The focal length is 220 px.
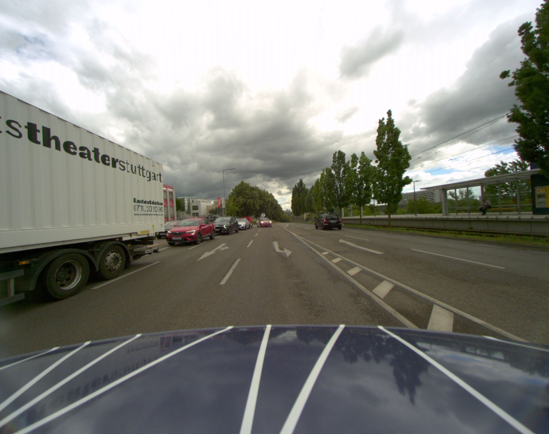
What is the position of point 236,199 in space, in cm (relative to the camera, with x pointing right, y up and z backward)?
(-986, 455, -5570)

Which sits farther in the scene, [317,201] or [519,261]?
[317,201]

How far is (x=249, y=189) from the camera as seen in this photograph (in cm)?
5627

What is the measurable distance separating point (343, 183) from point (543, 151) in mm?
20585

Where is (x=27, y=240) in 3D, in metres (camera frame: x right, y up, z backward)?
(-4.28, -0.42, -3.66)

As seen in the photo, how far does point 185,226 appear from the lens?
46.7ft

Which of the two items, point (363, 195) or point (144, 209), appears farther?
point (363, 195)

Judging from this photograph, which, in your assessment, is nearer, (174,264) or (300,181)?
(174,264)

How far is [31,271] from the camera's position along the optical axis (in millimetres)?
3795

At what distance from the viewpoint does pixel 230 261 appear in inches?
322

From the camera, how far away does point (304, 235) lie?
58.2 feet

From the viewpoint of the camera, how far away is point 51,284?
161 inches

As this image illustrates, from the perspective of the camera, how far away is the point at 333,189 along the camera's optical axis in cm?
3005

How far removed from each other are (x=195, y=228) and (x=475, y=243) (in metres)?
13.8

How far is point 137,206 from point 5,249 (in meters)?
3.42

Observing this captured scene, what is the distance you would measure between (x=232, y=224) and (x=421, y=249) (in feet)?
47.8

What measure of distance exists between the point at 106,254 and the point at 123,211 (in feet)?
4.15

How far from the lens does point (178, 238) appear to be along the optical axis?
464 inches

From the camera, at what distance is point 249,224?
90.7ft

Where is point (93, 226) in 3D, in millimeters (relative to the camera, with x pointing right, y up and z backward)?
(-4288, -232, -5043)

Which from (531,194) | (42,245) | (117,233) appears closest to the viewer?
(42,245)

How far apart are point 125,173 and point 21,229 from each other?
2.99m

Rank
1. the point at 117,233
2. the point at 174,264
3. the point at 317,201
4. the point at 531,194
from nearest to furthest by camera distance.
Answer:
the point at 117,233 → the point at 174,264 → the point at 531,194 → the point at 317,201
